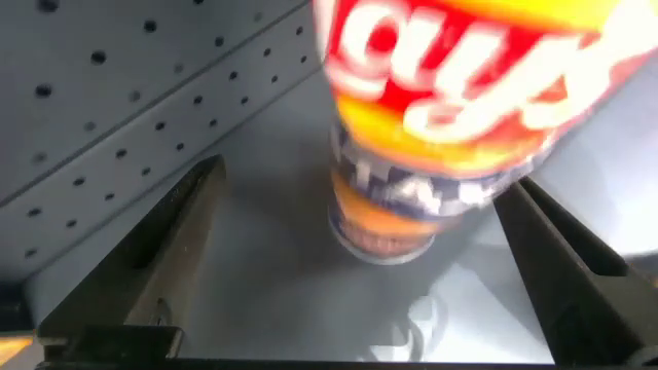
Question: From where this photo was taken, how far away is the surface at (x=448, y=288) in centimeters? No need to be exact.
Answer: Approx. 19 cm

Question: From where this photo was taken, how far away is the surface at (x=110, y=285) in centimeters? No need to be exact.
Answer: Approx. 7 cm

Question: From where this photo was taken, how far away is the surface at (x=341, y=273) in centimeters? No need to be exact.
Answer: Approx. 19 cm

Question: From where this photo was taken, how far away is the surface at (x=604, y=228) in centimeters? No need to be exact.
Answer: Approx. 20 cm

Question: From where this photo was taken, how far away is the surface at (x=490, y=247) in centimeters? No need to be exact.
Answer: Approx. 20 cm

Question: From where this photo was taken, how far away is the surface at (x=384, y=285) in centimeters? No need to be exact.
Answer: Approx. 19 cm

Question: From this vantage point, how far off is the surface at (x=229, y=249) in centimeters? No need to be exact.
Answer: Approx. 20 cm

